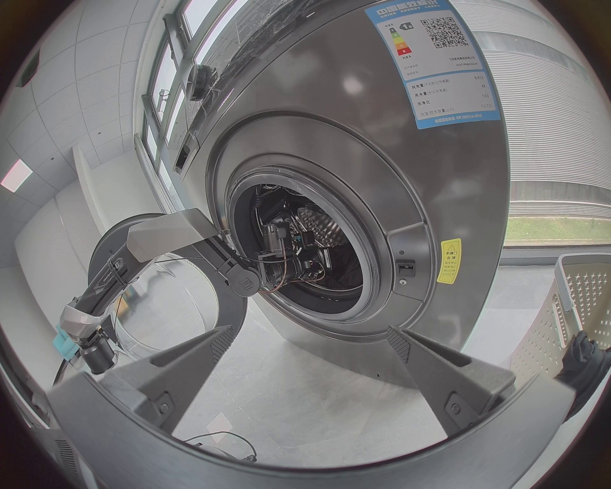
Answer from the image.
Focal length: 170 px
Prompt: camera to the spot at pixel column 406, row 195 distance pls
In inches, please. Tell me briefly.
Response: Roughly 5.0 inches from the viewpoint.

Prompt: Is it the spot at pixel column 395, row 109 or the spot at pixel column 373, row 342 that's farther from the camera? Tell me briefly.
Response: The spot at pixel column 373, row 342, by depth.

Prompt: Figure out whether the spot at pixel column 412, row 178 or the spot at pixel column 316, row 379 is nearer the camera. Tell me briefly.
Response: the spot at pixel column 412, row 178

